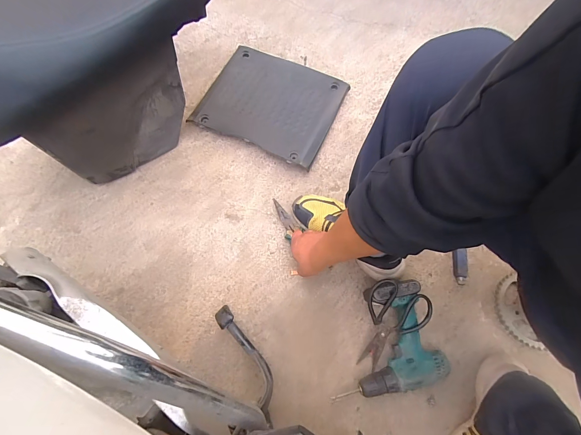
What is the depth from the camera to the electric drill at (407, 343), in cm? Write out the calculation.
Edges: (389, 279), (389, 393)
Actual size parallel to the image plane ~ 23.1 cm
Size in pixels = 393 - 279 = 114 px
Focal length ~ 290 px
Distance from the camera = focal length * actual size / size in pixels = 290 * 23.1 / 114 = 58.8 cm
